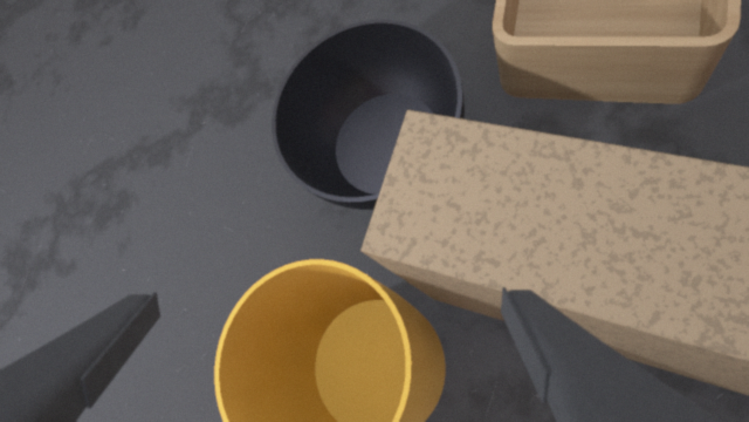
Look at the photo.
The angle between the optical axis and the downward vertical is 24 degrees.
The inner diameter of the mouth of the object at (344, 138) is 12.2 centimetres.
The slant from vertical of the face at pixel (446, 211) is 90 degrees.
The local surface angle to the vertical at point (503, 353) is 90 degrees.
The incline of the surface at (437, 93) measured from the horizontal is 58 degrees.
